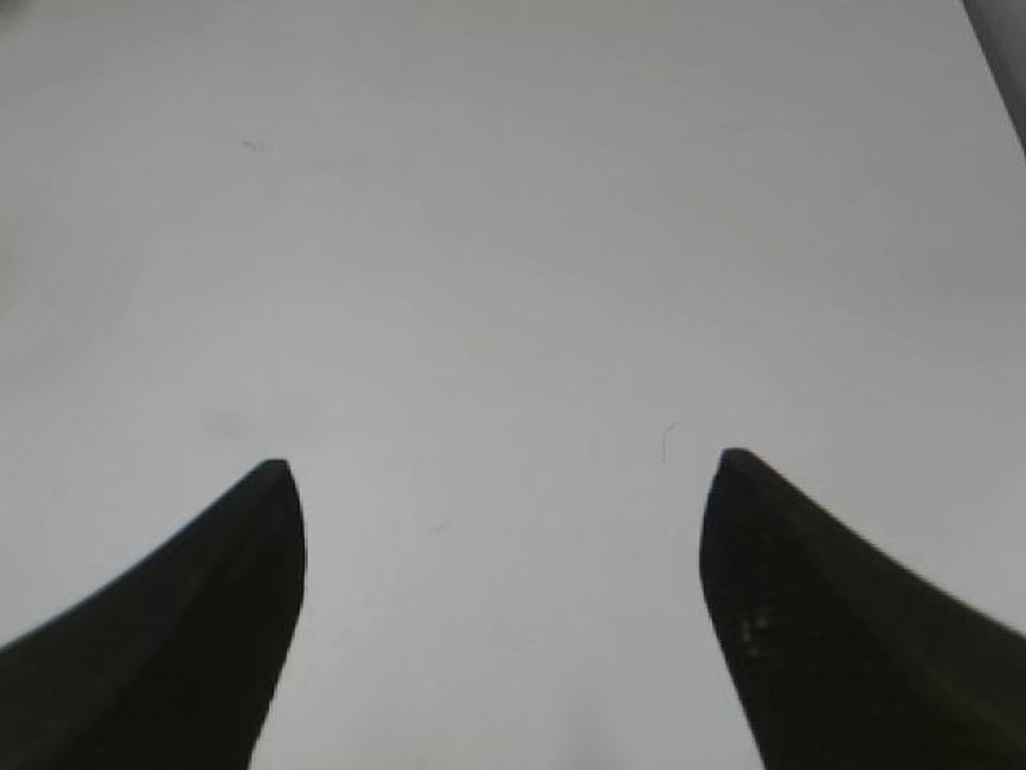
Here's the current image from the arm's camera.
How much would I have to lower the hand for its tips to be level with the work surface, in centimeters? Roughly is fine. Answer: 18 cm
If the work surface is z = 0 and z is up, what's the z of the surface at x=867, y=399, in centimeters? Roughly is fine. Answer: 0 cm
